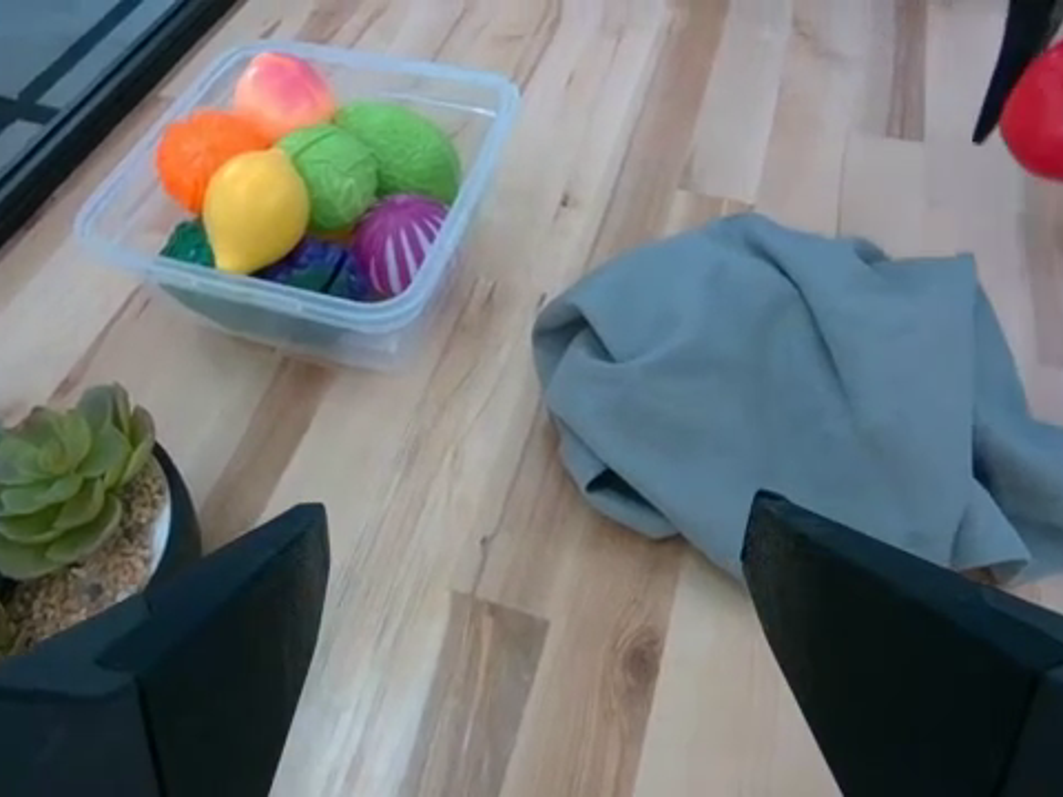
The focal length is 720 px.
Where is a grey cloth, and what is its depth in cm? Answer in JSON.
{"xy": [771, 361], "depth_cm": 29.0}
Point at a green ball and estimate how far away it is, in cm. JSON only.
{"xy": [421, 167], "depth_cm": 36.2}
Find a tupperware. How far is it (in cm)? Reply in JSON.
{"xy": [353, 333], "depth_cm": 30.8}
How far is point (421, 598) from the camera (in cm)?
28.8
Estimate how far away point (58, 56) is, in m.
2.089
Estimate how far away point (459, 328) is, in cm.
36.2
